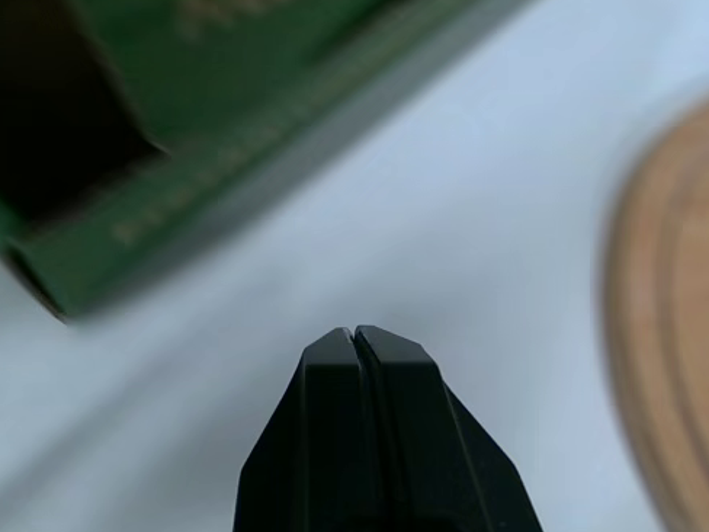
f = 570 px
the point at (667, 468) depth estimate (cm): 15.2
the point at (629, 320) camera range (cm): 16.3
the point at (484, 515) camera range (cm): 6.0
distance from camera to the point at (100, 509) (cm): 11.2
more distant: the point at (295, 460) or the point at (147, 313): point at (147, 313)
the point at (301, 159) z-depth (cm): 15.4
distance the point at (667, 468) to the point at (484, 515) (cm): 11.8
